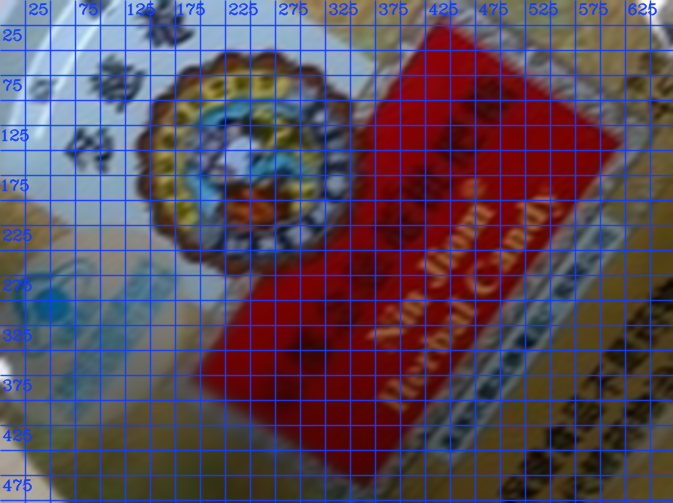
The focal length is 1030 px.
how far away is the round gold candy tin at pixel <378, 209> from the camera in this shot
8.1 centimetres
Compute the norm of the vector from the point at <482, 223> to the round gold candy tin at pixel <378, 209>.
0.8 centimetres
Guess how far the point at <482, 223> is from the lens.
8.2 centimetres
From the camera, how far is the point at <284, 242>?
8.2 centimetres
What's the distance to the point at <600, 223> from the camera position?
8.3 centimetres
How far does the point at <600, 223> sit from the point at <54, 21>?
4.6 centimetres
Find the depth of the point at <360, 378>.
8.5 centimetres
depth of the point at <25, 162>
8.0 centimetres
